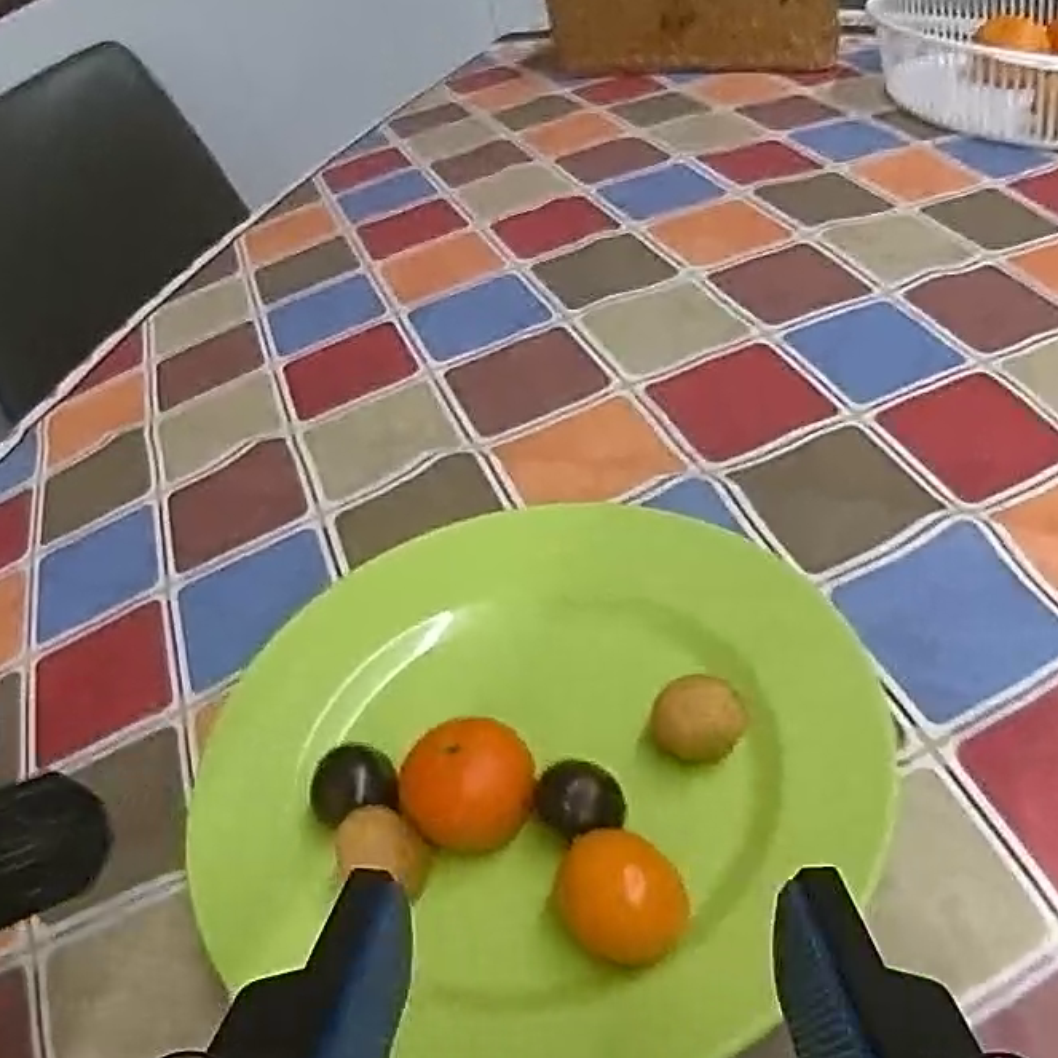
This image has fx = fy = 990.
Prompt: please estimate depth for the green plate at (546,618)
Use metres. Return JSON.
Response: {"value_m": 0.346}

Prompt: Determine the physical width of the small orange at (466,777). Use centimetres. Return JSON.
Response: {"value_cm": 3.9}

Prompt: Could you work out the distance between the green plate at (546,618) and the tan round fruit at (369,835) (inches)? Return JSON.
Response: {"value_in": 4.3}

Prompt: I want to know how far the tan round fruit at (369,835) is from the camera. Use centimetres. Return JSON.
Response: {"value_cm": 27.0}

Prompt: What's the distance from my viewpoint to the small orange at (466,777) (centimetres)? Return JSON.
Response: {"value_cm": 27.5}

